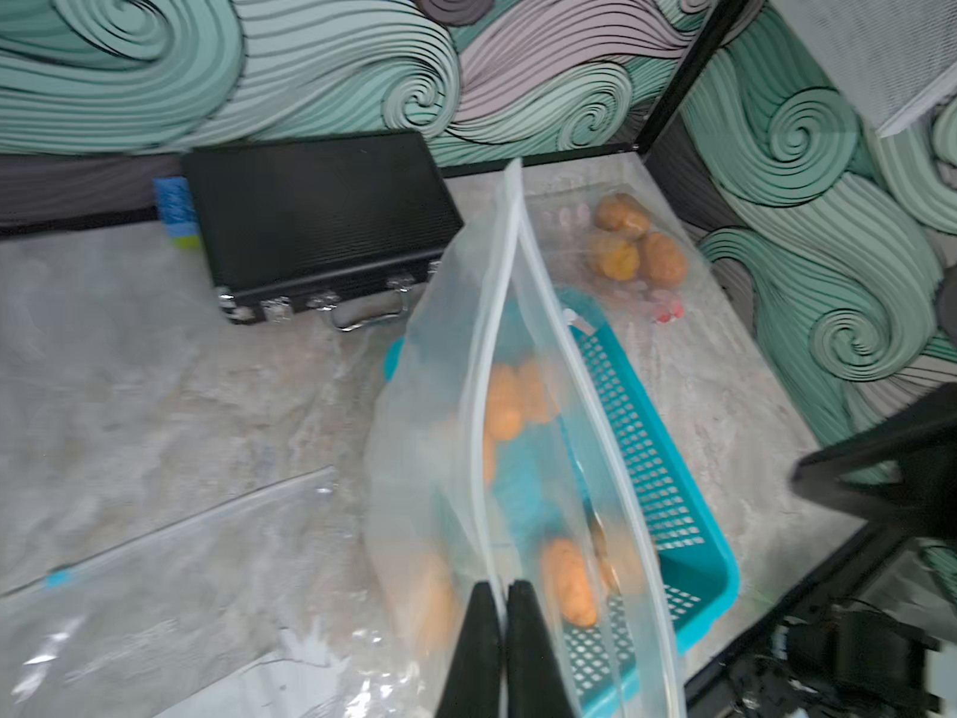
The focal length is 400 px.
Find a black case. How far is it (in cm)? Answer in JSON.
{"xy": [328, 220], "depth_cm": 48.7}
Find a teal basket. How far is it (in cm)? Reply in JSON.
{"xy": [698, 564], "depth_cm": 42.8}
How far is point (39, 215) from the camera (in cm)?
46.4
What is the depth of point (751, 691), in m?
0.456
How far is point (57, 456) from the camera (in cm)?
38.6
